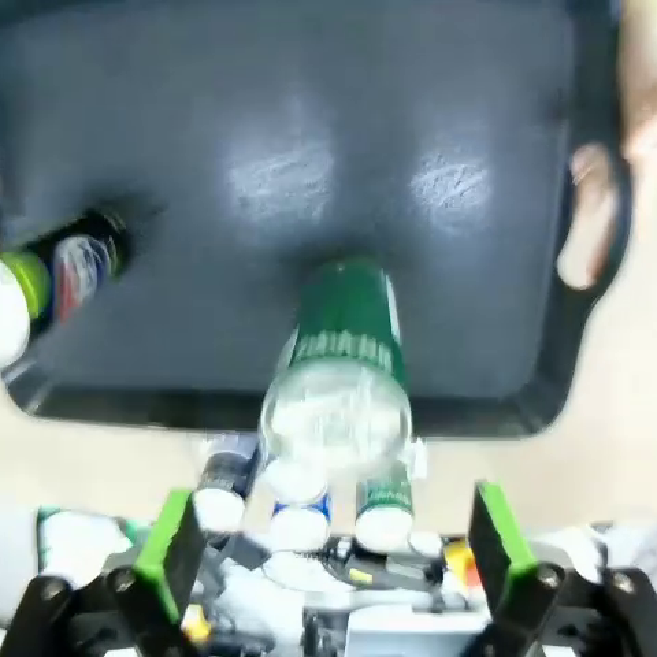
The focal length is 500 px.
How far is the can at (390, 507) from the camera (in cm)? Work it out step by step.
Real span ~ 4.7 cm
Edges: (356, 507), (412, 507)
Span in the image = 412 - 356 = 56 px
Depth = focal length * real span / span in the image = 500 * 4.7 / 56 = 42.0 cm
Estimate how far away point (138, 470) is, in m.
0.561
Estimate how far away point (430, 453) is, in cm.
53.6
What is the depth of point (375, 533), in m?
0.396
